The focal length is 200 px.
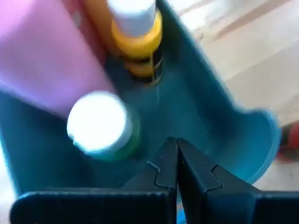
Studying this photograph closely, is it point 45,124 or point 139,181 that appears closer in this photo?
point 139,181

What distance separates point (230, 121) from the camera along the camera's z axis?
0.150m

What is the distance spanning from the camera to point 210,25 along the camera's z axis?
0.219 metres

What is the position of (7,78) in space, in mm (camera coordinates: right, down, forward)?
(-56, -13, 81)

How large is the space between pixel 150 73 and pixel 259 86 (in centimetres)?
11.2

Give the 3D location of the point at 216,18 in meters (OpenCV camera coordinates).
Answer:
(0.074, -0.102, 0.220)

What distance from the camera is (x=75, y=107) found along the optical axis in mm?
93

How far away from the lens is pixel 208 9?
0.224 metres

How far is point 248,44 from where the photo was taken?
0.210 m

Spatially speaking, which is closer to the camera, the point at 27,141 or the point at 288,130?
the point at 27,141

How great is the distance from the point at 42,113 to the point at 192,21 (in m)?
0.176

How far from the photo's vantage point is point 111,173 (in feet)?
0.599

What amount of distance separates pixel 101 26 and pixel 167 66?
0.073 m

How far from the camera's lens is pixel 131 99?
0.200m

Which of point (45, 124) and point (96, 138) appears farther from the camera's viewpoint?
point (45, 124)

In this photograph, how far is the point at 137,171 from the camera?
0.597 ft

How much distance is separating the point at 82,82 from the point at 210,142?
0.122m
